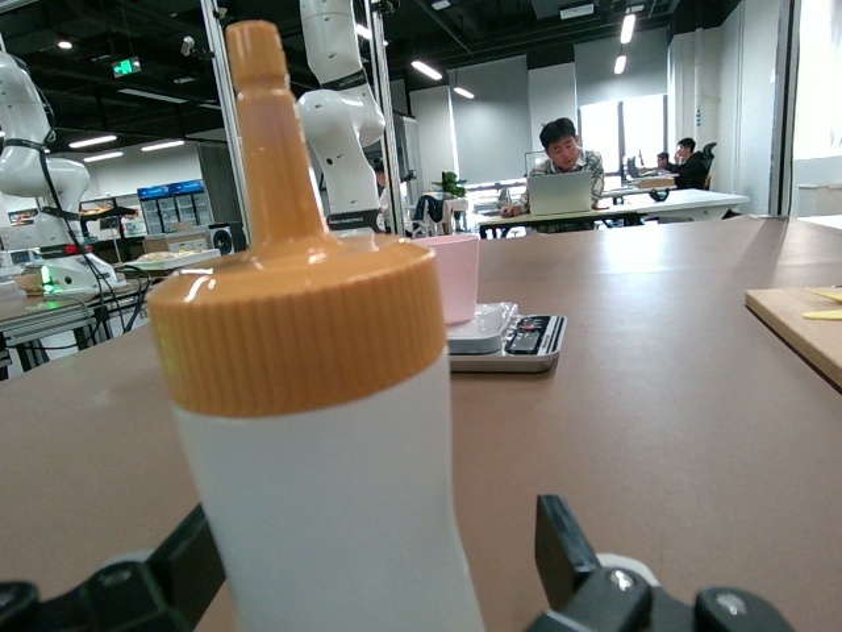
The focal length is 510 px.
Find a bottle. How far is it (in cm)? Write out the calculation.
Position in the image: (317, 436)
Edges: (157, 353), (442, 316)
Size in the image = √((442 - 157)² + (353 - 316)²) = 287 px
Real size ≈ 5.0 cm
Distance = focal length · real size / size in the image = 510 · 5.0 / 287 = 8.9 cm
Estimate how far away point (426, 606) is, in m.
0.101
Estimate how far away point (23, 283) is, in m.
1.549
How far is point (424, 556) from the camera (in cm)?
9.8
